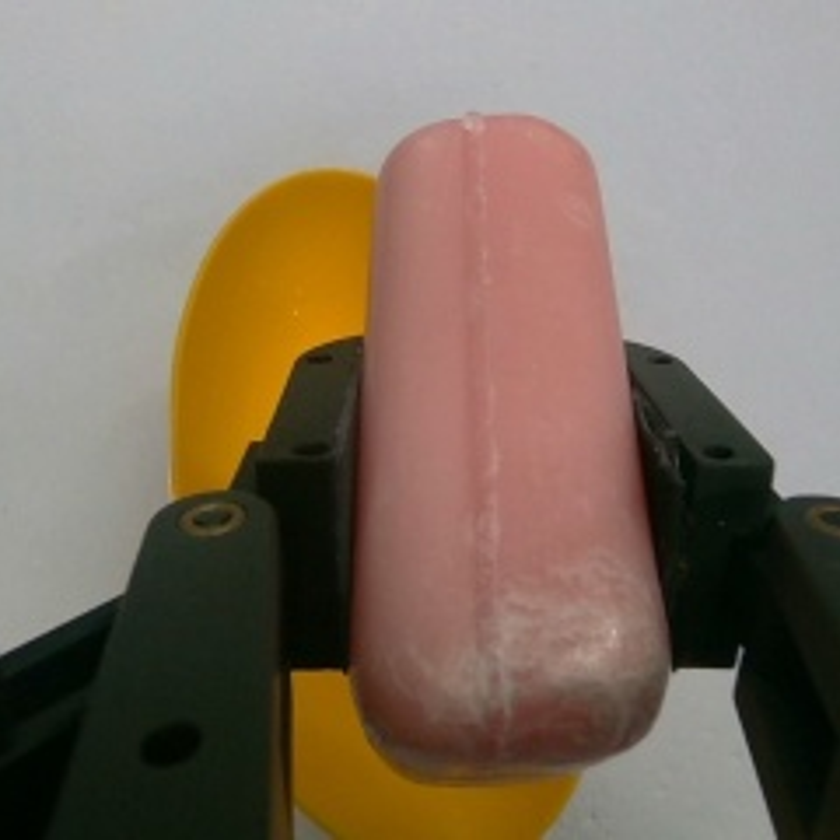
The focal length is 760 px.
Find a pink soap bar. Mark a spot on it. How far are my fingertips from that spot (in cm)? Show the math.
Where the fingertips would meet: at (467, 387), depth ~ 10.8 cm
Pink soap bar: at (509, 614), depth ~ 7.3 cm
Ahead = object depth - fingertip depth = 7.3 - 10.8 = -3.5 cm
Right of the fingertips ~ 0.2 cm
Down from the fingertips ~ 2.3 cm
Distance = sqrt(ahead**2 + right**2 + down**2) = sqrt((-3.5)**2 + 0.2**2 + 2.3**2) = 4.2 cm
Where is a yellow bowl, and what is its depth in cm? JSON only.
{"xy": [278, 302], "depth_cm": 15.7}
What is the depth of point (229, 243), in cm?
14.5
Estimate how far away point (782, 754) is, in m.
0.071
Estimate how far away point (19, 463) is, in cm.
18.0
